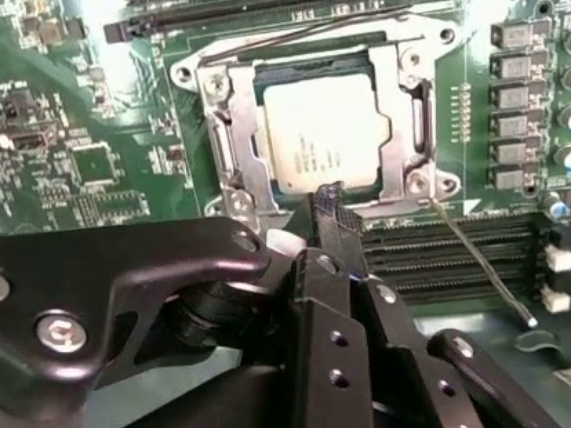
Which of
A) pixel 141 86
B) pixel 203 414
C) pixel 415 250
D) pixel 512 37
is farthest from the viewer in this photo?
pixel 415 250

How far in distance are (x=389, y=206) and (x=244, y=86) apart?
0.074 metres

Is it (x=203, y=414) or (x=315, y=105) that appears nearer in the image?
(x=203, y=414)

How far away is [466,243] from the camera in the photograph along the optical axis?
0.224 metres

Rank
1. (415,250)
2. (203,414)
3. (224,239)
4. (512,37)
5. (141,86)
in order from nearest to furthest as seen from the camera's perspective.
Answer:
(203,414), (224,239), (512,37), (141,86), (415,250)

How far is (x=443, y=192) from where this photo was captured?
21.7cm

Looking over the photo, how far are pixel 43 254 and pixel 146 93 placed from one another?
136 mm

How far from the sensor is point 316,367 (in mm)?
84

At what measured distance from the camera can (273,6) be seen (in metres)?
0.190

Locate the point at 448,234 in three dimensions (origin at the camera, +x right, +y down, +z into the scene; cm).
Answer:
(6.7, 0.8, 22.3)

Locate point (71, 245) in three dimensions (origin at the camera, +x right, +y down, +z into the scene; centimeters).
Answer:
(-3.5, 0.5, 8.8)

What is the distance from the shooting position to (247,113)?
20.1 cm

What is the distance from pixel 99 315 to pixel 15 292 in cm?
1.2

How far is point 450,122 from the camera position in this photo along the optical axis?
206mm

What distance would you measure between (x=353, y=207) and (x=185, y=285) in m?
0.125

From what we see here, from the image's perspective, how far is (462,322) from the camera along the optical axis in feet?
0.794

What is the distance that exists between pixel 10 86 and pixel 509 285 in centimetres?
21.6

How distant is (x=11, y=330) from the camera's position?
6.7 centimetres

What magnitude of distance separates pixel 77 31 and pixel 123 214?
0.073 meters

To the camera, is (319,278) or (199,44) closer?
(319,278)

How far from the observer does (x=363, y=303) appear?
0.125 meters

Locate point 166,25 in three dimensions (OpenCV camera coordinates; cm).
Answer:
(-4.1, -6.5, 19.4)

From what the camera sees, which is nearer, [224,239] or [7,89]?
[224,239]
